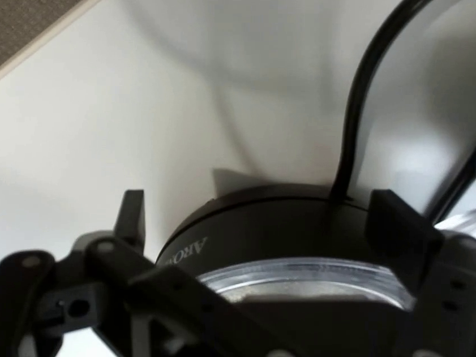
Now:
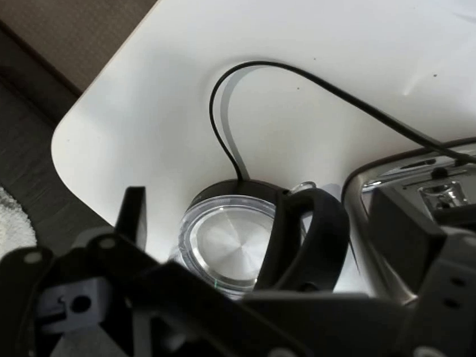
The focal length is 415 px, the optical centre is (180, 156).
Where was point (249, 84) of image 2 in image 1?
hidden
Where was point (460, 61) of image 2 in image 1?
hidden
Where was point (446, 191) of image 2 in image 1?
out of view
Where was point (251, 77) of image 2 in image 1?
hidden
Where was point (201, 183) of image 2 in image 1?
hidden
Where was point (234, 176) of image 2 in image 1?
hidden
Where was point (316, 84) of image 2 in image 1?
hidden
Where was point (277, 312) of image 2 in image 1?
on the gripper
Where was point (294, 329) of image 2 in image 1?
on the gripper
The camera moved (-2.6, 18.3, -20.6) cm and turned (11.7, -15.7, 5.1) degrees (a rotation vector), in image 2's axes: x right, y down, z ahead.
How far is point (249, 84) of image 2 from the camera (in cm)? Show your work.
Same point in image 1: hidden, so can't triangulate
Depth by eye ≈ 44.3 cm
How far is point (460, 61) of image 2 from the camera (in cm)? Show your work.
Same point in image 1: hidden, so can't triangulate
Depth by eye ≈ 38.4 cm
